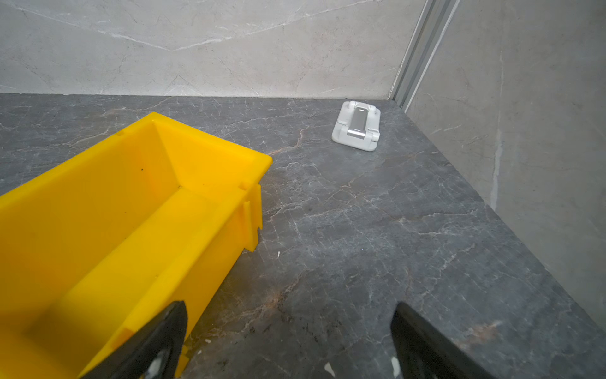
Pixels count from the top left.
camera to the spot at x=362, y=159 distance pls
I need it in cm. A rough figure will do. Just the number.
Answer: 30
Give me the depth of the spot at x=324, y=317. I need it in cm. A rough figure will do. Just the number.
Answer: 16
If you stretched a string from the spot at x=380, y=34 straight to the spot at x=108, y=216, how long would it be? I need it in cm. A rough figure will do. Just the number.
Answer: 45
Give me the range from the camera to the spot at x=471, y=30. I need it in cm. A rough figure will do. Just the number.
Answer: 31
Please report the distance between the lens and the spot at x=382, y=189. I need it in cm. A rough figure will do. Just the number.
Answer: 26
If I'm looking through this camera, how far away is the spot at x=108, y=216? I need it in cm. A rough figure will do. Just the number.
Answer: 17
Let me know the depth of the spot at x=360, y=319. I need it in cm. A rough figure will do. Just the number.
Answer: 17
Compute the depth of the spot at x=380, y=34 in camera coordinates. I need it in cm. A rough figure will do. Just the number.
Answer: 37
